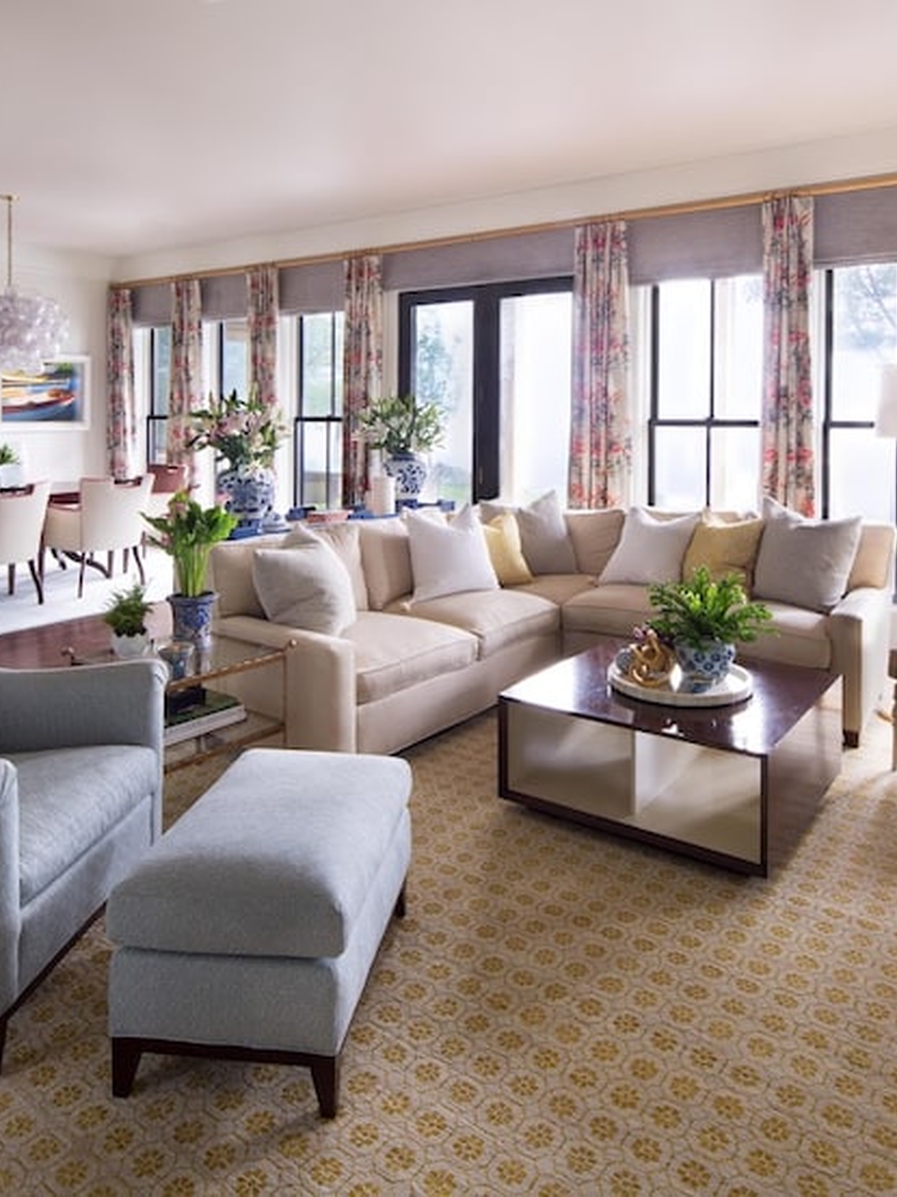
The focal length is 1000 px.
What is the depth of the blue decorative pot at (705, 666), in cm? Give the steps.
Endpoints: (675, 653), (736, 653)
Real span ≈ 22.3 cm
Apparent span = 736 − 675 = 61 px
Distance = focal length × real span ÷ apparent span = 1000 × 22.3 ÷ 61 = 365.6 cm
